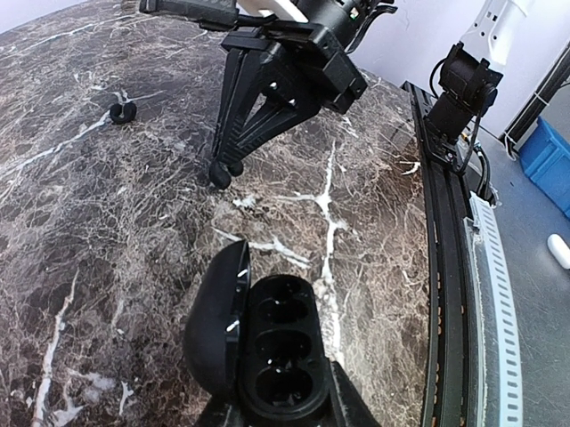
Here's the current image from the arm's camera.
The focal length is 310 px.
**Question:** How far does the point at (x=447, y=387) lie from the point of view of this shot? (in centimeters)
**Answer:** 17.8

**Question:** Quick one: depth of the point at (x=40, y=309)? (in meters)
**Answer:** 0.135

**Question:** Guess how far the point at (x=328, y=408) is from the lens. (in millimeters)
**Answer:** 65

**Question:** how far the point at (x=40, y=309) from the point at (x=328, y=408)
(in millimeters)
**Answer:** 166

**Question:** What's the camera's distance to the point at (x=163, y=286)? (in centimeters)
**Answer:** 17.2

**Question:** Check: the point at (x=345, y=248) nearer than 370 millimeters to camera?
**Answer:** yes

